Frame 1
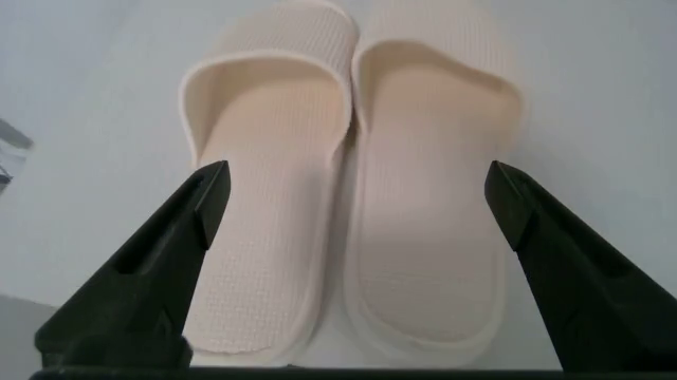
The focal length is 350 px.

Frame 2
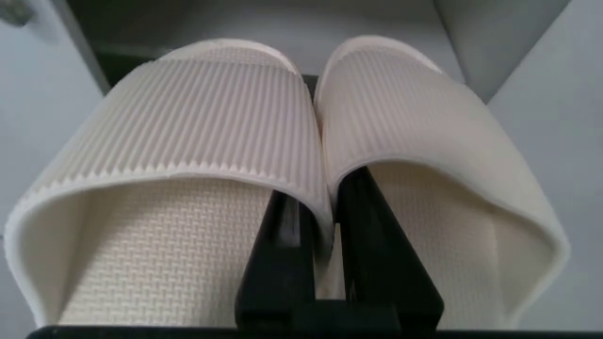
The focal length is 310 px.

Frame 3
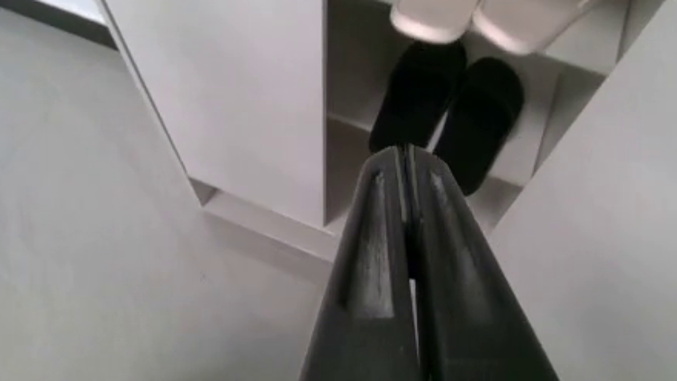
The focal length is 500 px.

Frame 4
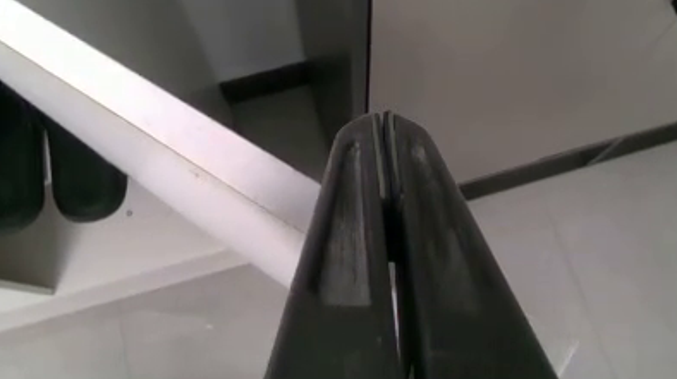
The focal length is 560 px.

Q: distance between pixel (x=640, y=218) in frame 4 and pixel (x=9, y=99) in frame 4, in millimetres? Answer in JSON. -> {"result_mm": 1003}
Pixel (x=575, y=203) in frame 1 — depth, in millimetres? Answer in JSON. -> {"result_mm": 197}
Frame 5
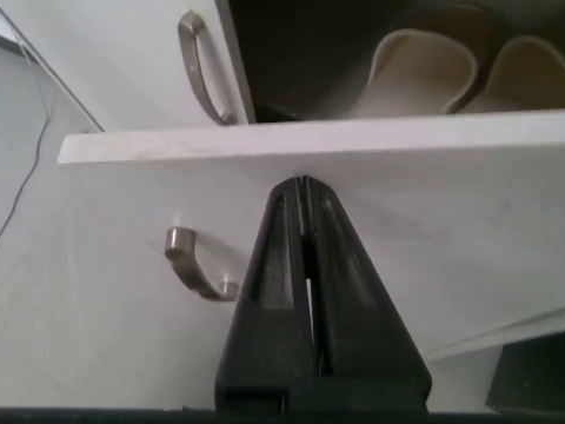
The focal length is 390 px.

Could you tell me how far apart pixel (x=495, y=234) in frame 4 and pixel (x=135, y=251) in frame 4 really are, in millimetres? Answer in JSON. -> {"result_mm": 605}
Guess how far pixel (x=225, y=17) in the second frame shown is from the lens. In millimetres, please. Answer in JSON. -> {"result_mm": 374}
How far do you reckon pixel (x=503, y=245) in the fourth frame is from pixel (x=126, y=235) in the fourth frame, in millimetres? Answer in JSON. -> {"result_mm": 633}
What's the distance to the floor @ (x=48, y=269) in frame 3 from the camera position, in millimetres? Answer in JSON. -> {"result_mm": 996}
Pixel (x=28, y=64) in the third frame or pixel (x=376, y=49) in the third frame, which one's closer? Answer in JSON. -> {"result": "pixel (x=376, y=49) in the third frame"}
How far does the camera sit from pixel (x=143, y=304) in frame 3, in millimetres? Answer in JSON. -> {"result_mm": 960}
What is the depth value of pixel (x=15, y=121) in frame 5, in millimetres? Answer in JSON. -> {"result_mm": 1194}
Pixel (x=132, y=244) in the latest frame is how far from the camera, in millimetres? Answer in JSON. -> {"result_mm": 979}
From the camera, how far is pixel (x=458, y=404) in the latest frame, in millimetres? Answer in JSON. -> {"result_mm": 858}
